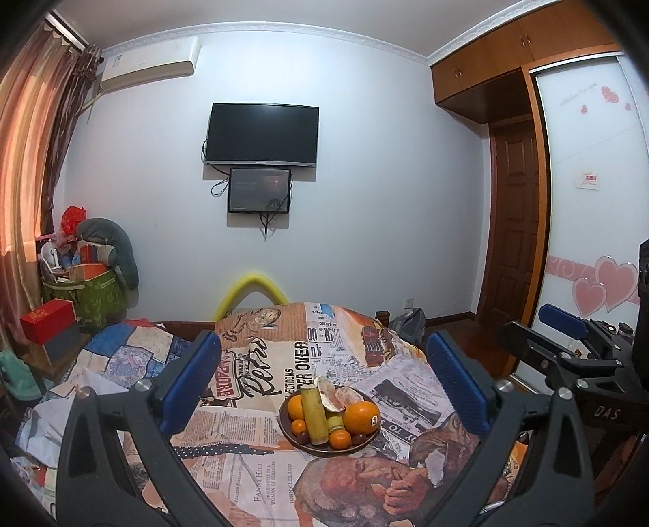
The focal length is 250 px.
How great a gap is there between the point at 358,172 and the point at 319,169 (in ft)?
0.939

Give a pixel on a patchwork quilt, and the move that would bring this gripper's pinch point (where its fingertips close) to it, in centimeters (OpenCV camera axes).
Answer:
(134, 357), offset (-75.1, 34.1, 58.3)

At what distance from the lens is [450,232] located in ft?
6.630

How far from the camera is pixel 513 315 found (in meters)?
1.710

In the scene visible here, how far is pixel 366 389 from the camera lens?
0.508m

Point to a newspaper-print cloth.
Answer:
[259,478]

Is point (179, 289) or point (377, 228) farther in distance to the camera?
point (377, 228)

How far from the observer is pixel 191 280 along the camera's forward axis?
1.530m

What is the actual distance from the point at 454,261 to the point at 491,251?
421mm

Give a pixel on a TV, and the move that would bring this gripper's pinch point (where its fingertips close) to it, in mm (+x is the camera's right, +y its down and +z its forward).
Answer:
(261, 134), offset (-407, -850, 1284)

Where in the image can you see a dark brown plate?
(367, 439)

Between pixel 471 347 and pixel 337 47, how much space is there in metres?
2.719

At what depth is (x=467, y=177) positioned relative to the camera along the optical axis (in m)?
1.970

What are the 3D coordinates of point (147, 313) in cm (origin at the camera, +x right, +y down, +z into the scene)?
(-130.8, 38.5, 147.1)

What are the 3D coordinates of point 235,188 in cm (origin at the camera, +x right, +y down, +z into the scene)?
(-55.8, -45.6, 143.3)

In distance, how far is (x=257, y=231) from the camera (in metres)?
1.599

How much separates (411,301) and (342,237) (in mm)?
853

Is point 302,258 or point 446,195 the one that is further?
point 446,195

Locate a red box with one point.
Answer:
(46, 320)

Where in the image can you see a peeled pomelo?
(338, 395)

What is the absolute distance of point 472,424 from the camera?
63 mm

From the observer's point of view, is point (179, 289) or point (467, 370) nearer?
point (467, 370)

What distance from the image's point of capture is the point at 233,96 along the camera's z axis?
53.85 inches
